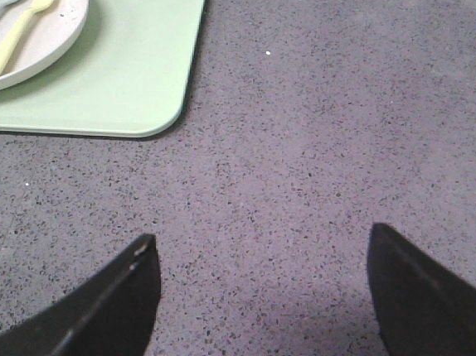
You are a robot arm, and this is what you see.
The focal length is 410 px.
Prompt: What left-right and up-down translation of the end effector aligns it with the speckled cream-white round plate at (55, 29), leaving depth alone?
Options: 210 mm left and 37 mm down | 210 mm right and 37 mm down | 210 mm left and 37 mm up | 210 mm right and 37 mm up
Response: 210 mm left and 37 mm up

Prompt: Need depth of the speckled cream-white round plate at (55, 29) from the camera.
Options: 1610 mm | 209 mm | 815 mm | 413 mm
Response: 413 mm

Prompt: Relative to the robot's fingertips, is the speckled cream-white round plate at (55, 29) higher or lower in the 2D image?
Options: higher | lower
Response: higher

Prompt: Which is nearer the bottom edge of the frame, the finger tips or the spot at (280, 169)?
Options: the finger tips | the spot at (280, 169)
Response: the finger tips

